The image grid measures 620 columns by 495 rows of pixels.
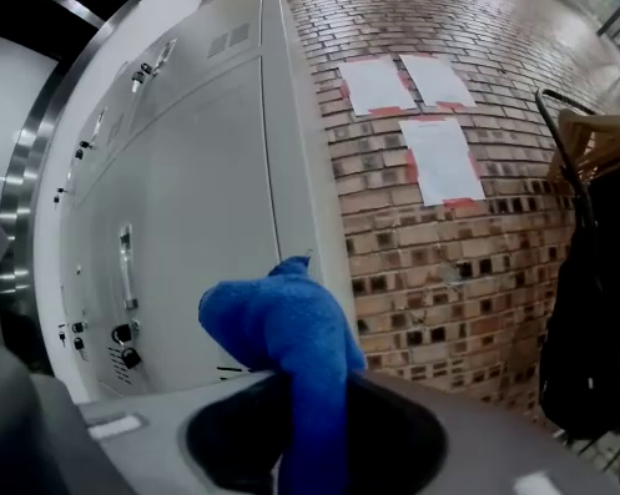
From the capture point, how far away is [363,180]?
549 mm

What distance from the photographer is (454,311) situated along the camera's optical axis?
0.45 metres

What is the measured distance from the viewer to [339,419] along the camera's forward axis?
0.220 feet

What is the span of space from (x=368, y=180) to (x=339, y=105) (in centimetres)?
30.9

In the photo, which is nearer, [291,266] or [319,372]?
[319,372]

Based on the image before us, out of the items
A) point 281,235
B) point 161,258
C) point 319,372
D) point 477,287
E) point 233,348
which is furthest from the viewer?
point 477,287

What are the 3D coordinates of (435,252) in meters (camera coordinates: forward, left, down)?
(0.480, -0.363, 0.006)

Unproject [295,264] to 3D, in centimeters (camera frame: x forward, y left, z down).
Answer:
(11.2, 0.9, 1.0)

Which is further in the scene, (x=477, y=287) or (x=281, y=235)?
(x=477, y=287)

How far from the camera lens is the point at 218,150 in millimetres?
164

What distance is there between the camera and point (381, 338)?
494 millimetres

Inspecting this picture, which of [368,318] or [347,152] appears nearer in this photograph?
[368,318]

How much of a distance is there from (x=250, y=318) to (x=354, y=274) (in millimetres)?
468

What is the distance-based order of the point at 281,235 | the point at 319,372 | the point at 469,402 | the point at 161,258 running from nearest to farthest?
the point at 469,402, the point at 319,372, the point at 281,235, the point at 161,258

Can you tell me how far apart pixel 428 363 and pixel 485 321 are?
0.749 ft

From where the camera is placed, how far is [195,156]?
6.80 inches

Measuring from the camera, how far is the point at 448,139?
495 millimetres

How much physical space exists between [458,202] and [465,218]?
2.11 inches

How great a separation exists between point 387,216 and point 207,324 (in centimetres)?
53.0

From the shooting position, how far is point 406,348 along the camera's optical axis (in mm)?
472

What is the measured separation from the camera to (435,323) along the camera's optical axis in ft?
1.50

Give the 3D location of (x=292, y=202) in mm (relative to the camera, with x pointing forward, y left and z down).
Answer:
(140, 13, -34)

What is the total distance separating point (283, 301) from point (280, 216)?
0.07 metres
